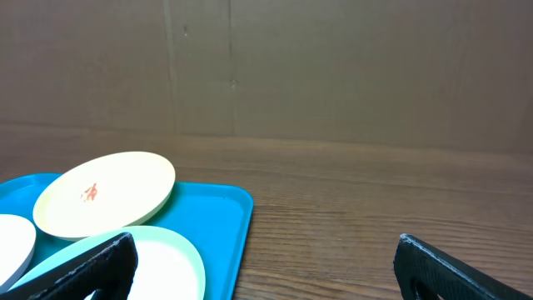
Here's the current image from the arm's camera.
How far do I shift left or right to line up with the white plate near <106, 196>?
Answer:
left by 24.3 cm
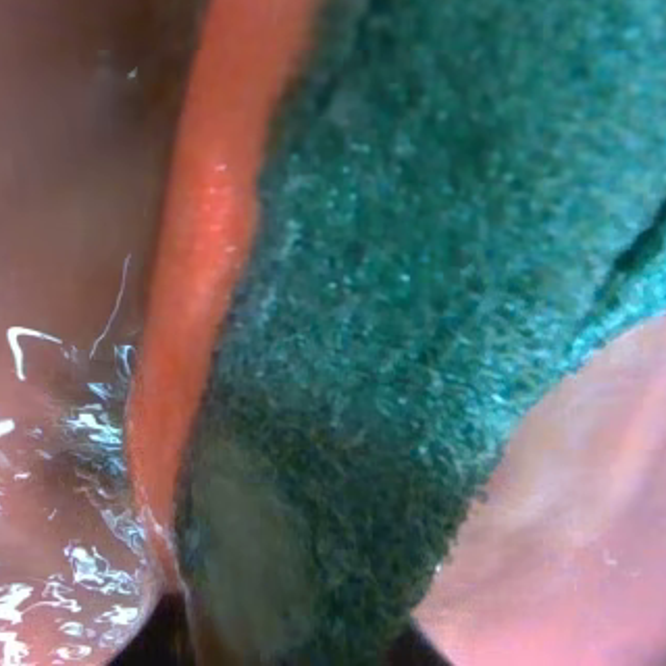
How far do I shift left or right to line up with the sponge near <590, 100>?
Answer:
right by 2.8 cm
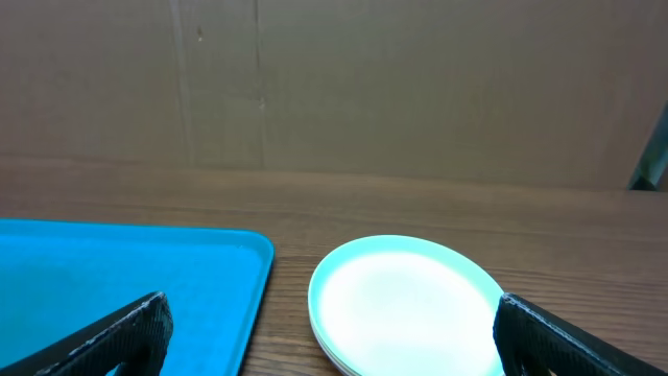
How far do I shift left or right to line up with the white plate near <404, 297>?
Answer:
right by 7.1 cm
